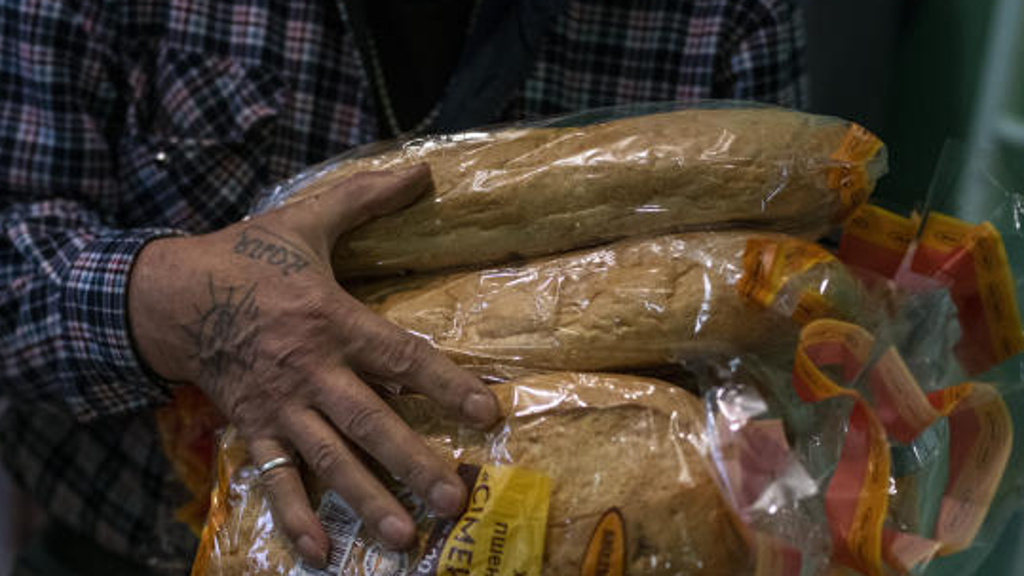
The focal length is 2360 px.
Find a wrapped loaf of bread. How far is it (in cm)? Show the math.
Position in the image: (605, 187)
Opposite edges: (280, 198), (878, 153)
Size in pixels = √((878 - 280)² + (198 - 153)²) = 600 px
Actual size ≈ 27.9 cm
Distance from the camera = focal length · actual size / size in pixels = 2360 · 27.9 / 600 = 109.7 cm
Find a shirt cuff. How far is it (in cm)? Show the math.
Position in the image: (107, 329)
Opposite edges: (105, 232), (109, 415)
Size in pixels = √((109 - 105)² + (415 - 232)²) = 183 px
Actual size ≈ 9.1 cm
Distance from the camera = focal length · actual size / size in pixels = 2360 · 9.1 / 183 = 117.4 cm
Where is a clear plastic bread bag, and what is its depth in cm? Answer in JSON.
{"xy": [669, 441], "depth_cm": 103.7}
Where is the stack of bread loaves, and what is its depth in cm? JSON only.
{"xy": [570, 394], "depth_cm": 105.2}
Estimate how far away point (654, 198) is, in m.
1.091
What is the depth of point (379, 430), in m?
1.050
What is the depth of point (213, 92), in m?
1.276
